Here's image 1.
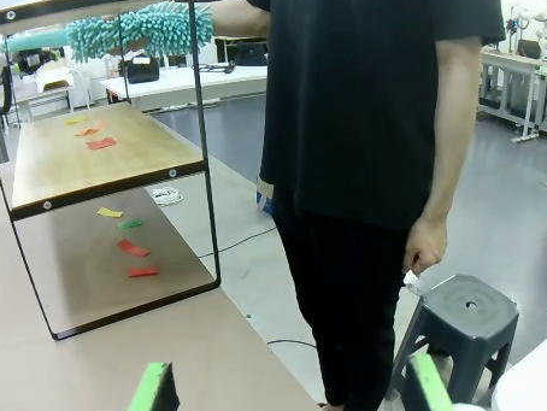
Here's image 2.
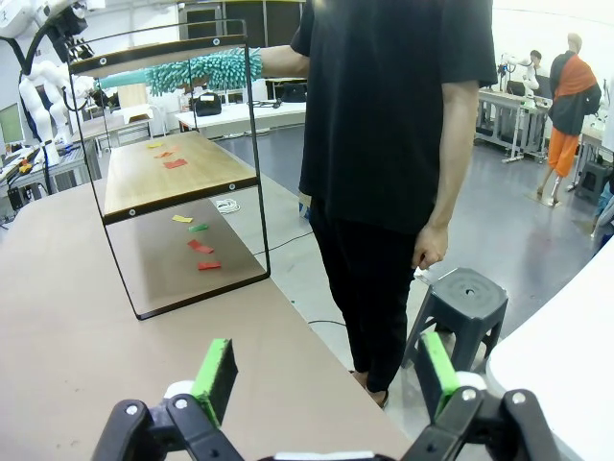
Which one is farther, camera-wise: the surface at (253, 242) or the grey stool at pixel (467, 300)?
The surface at (253, 242).
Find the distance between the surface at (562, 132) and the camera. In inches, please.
~84.9 in.
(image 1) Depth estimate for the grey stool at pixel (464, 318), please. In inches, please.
~41.3 in.
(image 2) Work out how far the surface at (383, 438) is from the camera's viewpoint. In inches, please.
~11.4 in.
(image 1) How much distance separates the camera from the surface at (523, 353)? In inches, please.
~54.1 in.
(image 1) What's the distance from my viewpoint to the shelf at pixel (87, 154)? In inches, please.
~19.2 in.
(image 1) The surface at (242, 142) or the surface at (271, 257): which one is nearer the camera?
The surface at (271, 257).
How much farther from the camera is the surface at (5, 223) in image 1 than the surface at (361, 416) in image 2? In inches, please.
14.9 in.
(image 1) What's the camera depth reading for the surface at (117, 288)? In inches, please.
~20.2 in.
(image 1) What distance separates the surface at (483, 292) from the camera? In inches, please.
~45.1 in.
